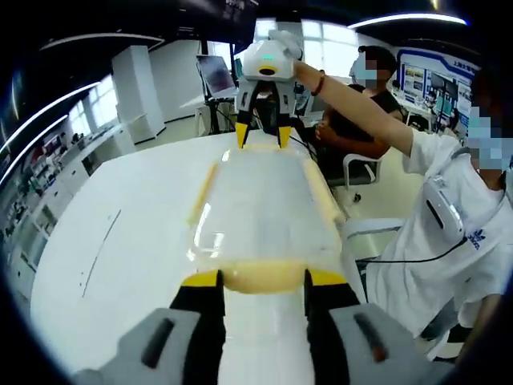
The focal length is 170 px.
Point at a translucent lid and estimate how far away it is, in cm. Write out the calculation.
Location: (259, 208)
Edge pixels: (197, 209), (325, 202)
Size in pixels = sqrt((325 - 197)**2 + (209 - 202)**2) = 128 px
True size ~ 13.2 cm
Depth = focal length * true size / size in pixels = 170 * 13.2 / 128 = 17.5 cm
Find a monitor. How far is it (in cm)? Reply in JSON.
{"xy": [214, 71], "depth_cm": 66.8}
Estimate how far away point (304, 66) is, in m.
0.26
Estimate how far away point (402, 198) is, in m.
1.26
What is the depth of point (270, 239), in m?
0.14
